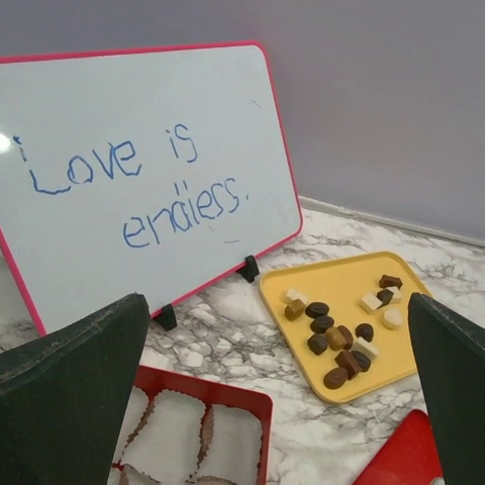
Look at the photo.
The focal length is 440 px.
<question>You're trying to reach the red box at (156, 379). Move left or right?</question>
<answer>left</answer>
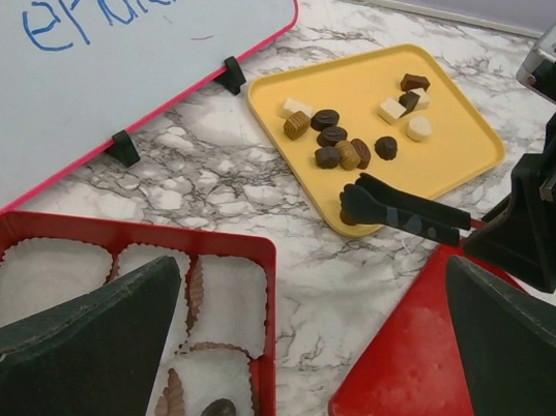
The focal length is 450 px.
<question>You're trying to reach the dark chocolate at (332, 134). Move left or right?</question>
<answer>right</answer>
